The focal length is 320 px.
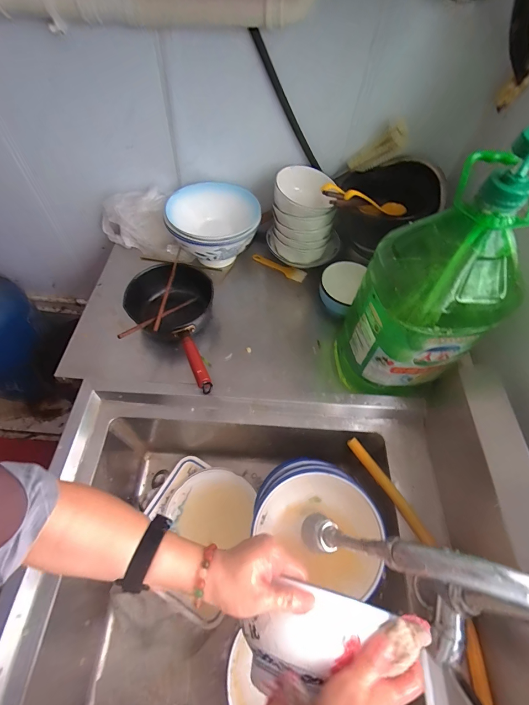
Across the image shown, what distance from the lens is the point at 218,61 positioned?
0.675 meters

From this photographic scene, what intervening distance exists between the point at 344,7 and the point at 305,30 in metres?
0.071

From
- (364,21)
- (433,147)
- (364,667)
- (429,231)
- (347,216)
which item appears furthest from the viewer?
(433,147)

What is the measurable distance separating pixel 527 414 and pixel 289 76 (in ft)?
2.492

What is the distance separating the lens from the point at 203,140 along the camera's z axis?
2.669 feet

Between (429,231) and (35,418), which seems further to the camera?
(35,418)

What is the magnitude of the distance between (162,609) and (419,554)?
0.625m

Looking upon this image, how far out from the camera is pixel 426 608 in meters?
0.467

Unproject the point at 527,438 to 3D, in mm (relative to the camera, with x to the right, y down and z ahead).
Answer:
(376, 124, 453)

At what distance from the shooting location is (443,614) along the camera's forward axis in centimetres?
40.8

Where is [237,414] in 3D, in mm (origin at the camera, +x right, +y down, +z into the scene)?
(-52, 117, 598)

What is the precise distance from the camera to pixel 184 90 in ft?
2.257

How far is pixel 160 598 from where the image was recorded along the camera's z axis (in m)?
0.645

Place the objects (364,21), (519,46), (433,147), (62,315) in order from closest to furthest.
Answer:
(519,46)
(364,21)
(433,147)
(62,315)

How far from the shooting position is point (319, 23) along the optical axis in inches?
22.32

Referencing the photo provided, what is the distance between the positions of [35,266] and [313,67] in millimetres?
1099

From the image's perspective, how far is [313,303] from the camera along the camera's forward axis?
0.807 meters

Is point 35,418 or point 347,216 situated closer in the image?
point 347,216

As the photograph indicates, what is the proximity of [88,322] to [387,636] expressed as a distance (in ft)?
2.474

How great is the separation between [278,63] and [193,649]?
1.151 metres

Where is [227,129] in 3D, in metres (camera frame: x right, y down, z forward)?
(-0.094, -0.570, 0.810)

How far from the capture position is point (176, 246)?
2.609 feet

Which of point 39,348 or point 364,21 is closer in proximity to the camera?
point 364,21
